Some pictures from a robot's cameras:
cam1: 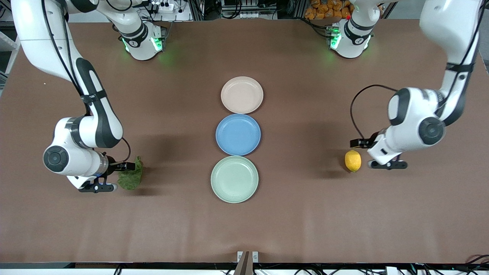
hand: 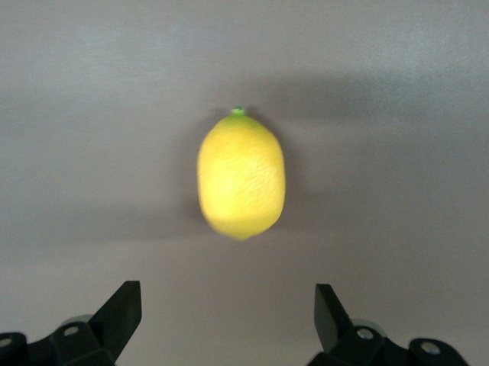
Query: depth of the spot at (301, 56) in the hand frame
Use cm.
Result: 21.2 cm.
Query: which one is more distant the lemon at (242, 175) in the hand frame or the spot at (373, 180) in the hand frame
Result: The spot at (373, 180) in the hand frame.
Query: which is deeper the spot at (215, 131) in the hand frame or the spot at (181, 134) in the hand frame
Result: The spot at (181, 134) in the hand frame.
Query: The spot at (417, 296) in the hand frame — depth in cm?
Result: 28.4 cm.
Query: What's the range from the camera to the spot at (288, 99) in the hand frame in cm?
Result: 22.1 cm.
